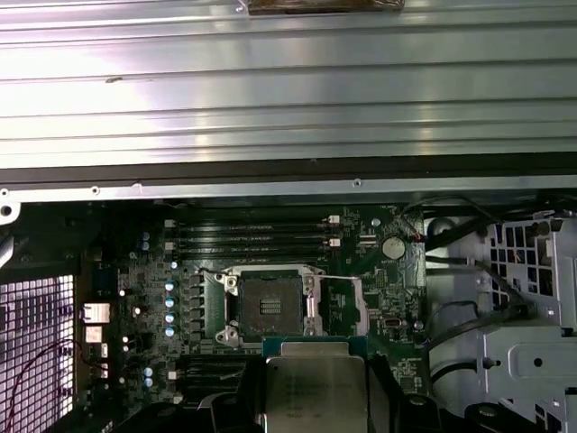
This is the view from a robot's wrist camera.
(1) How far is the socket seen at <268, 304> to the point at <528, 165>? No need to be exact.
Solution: 23 centimetres
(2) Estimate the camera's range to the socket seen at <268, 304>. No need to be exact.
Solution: 33 centimetres
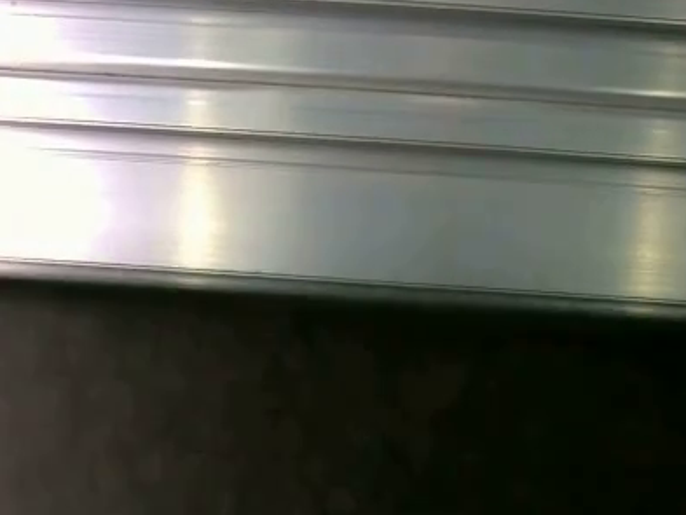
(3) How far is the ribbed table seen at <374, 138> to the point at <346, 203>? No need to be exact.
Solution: 2 centimetres
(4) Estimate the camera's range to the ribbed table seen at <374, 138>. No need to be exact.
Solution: 21 centimetres
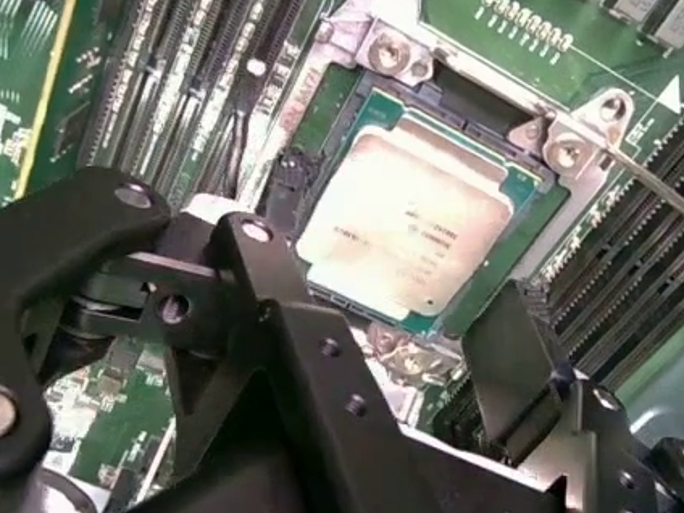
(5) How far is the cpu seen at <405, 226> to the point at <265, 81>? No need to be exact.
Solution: 5 centimetres
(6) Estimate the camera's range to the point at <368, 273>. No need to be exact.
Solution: 16 centimetres
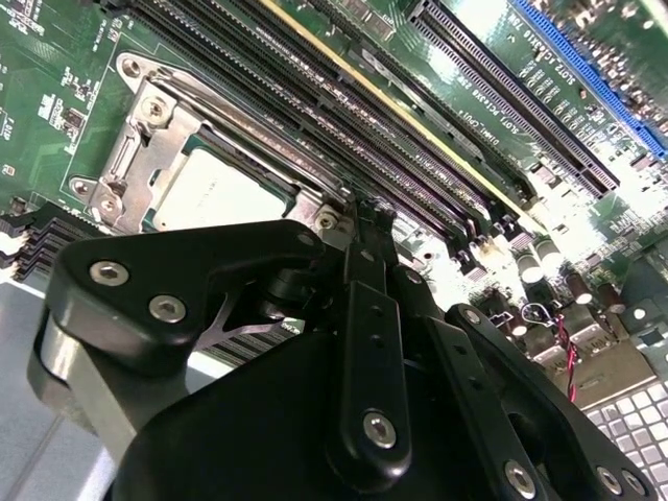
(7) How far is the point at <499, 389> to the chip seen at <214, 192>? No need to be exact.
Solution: 11 centimetres
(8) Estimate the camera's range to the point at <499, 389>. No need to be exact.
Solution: 10 centimetres
